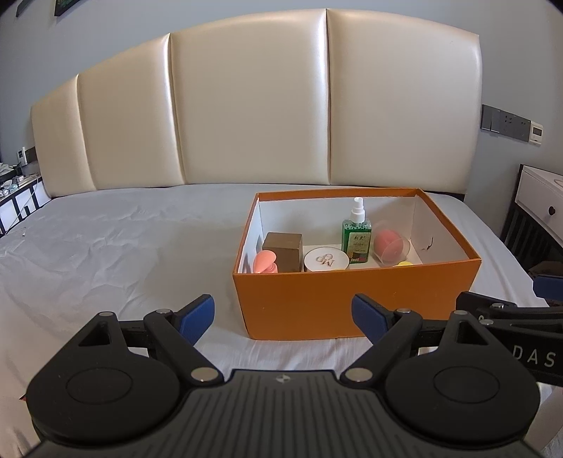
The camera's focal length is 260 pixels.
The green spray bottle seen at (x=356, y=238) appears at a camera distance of 40.3 cm.
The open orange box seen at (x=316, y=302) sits 27.5 cm from the camera.
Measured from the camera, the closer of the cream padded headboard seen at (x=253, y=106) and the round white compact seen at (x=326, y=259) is the round white compact.
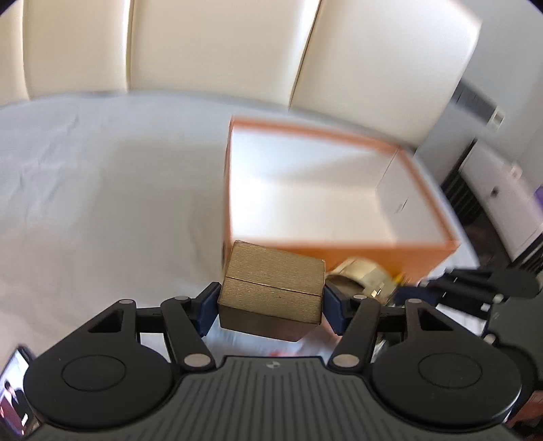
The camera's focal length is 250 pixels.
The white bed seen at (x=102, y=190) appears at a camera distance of 33.9 cm.
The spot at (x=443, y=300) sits 15.7 cm from the camera.
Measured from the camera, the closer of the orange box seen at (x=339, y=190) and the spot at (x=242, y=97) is the orange box seen at (x=339, y=190).
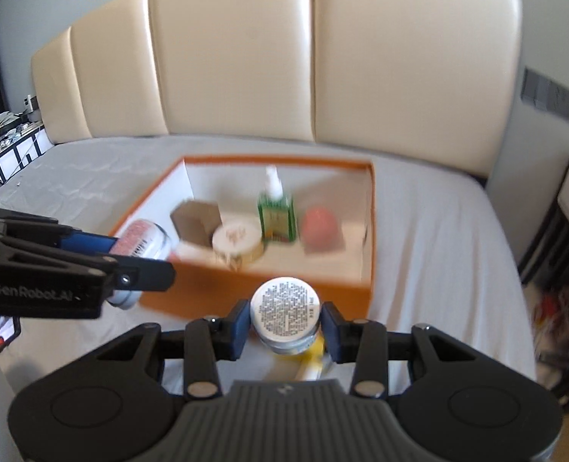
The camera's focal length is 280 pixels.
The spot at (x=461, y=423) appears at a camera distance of 3.9 cm.
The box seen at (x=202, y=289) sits 26.5 cm from the camera.
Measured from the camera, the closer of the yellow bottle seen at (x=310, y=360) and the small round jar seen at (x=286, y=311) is the small round jar.
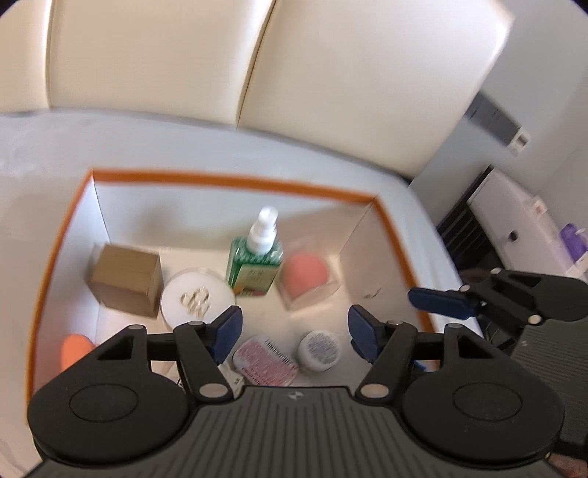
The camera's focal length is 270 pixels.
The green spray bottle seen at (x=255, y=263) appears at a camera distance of 23.5 cm.
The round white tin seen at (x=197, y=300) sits 23.7 cm from the camera.
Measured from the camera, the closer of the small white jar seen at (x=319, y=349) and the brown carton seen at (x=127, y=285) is the brown carton.
